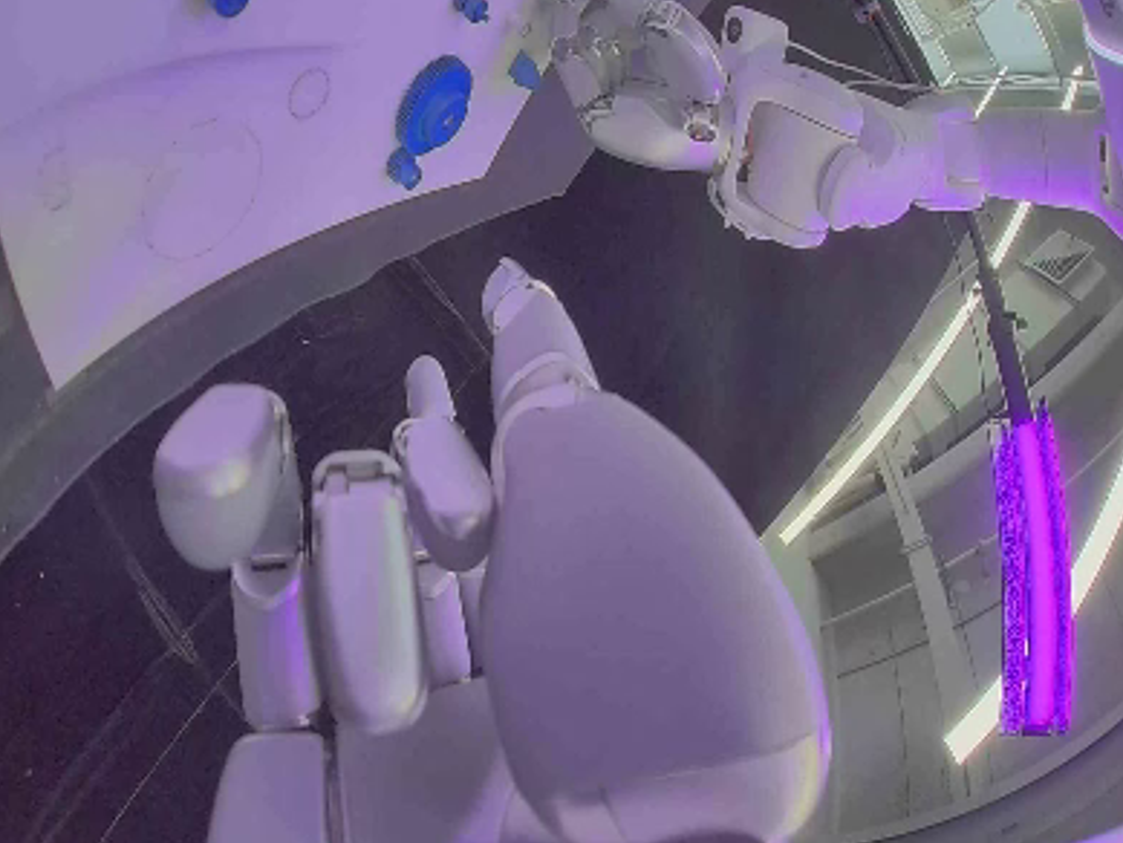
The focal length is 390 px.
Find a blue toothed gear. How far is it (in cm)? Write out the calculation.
Position in the image: (434, 108)
Endpoints: (413, 150), (458, 60)
Span in pixels = sqrt((458 - 413)^2 + (150 - 60)^2) = 101 px
Real span: about 5.7 cm
Depth = focal length * real span / span in pixels = 390 * 5.7 / 101 = 22.0 cm
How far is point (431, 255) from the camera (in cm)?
95.2
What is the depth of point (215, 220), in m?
0.141
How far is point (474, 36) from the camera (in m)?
0.203
